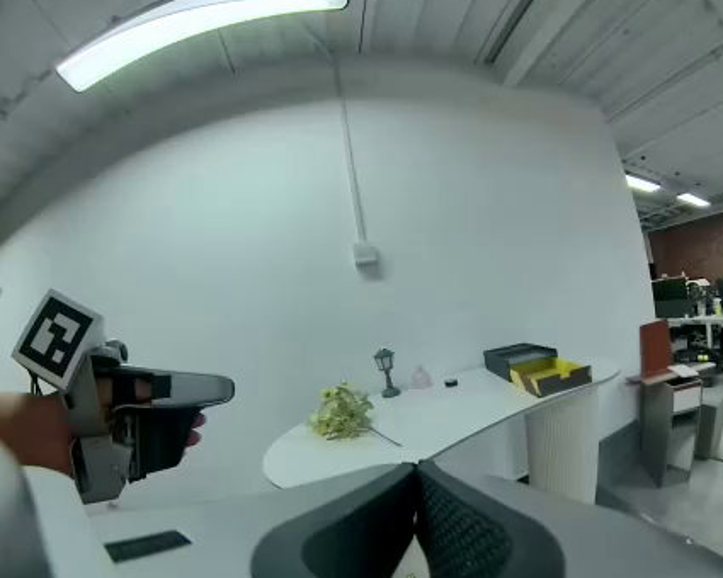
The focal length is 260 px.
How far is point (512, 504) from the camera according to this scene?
5.0 cm

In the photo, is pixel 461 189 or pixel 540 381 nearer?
pixel 540 381

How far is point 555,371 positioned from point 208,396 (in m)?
0.95

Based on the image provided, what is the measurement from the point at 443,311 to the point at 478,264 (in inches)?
11.43

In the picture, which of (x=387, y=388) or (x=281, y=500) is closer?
(x=281, y=500)

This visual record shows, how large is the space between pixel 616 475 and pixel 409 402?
171.7cm

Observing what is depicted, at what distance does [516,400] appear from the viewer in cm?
57.1

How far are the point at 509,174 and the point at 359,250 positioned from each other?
91.2 cm

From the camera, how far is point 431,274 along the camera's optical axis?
109.8cm

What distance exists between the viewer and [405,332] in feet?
3.47

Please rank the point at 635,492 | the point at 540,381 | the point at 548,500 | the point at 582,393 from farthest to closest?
the point at 635,492 → the point at 582,393 → the point at 540,381 → the point at 548,500

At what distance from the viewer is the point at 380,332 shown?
1057 millimetres

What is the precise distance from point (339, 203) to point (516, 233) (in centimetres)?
86.1

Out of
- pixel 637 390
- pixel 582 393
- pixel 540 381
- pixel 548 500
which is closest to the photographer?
pixel 548 500

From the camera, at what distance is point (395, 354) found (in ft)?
3.42

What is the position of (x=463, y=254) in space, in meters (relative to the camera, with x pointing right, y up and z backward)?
(0.457, 0.171, -1.117)

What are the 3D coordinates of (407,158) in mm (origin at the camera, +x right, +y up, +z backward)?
(196, 628, -1188)

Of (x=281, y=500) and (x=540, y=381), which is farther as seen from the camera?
(x=540, y=381)

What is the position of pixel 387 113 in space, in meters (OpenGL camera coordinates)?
(0.091, 0.903, -1.232)

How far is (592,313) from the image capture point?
3.567 ft

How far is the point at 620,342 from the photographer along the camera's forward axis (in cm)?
106.0

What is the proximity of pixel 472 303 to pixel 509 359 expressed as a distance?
13.04 inches

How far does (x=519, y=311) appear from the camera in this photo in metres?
1.08
